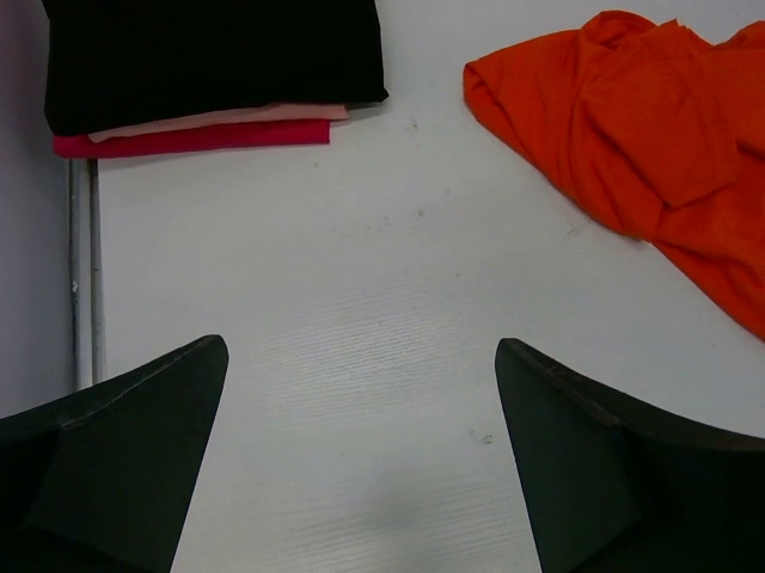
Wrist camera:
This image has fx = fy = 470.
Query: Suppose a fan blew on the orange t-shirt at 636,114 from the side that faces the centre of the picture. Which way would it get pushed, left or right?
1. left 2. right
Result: 2. right
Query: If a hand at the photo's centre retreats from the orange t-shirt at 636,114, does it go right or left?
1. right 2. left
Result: 2. left
